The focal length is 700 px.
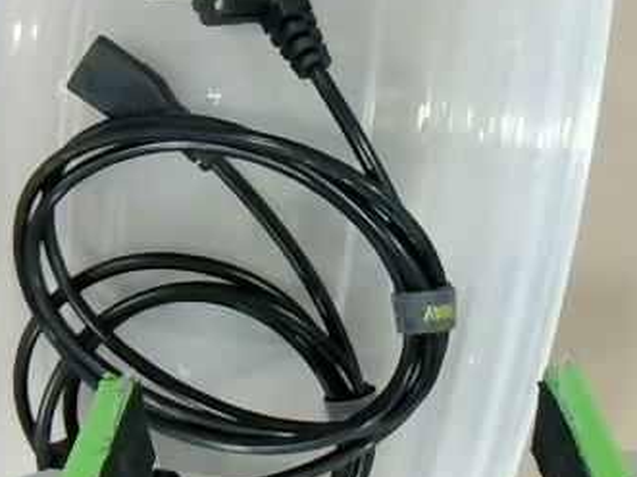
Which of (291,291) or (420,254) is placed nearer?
(420,254)

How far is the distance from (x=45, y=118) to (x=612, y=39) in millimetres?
229

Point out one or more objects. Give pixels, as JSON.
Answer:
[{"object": "coiled cable", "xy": [426, 308]}]

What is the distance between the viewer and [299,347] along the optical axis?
265 millimetres

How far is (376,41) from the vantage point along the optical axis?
0.25 m

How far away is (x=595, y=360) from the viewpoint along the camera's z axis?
28.9 centimetres

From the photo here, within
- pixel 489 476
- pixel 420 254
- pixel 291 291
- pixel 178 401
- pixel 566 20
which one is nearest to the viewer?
pixel 566 20

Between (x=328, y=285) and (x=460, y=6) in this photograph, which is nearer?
(x=460, y=6)

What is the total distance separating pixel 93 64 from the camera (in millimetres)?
229

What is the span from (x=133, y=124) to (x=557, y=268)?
14.0 cm

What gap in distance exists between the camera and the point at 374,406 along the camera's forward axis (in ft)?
0.77

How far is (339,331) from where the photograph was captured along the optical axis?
0.27m

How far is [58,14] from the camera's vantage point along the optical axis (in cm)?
24.8

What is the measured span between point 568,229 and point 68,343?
0.564 ft

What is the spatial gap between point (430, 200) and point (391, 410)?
86 millimetres

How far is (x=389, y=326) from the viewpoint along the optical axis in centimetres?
27.8

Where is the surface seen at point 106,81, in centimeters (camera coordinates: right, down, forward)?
(-7.4, -5.4, 23.0)

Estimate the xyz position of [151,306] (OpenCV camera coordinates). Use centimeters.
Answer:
(-6.5, 2.7, 26.4)
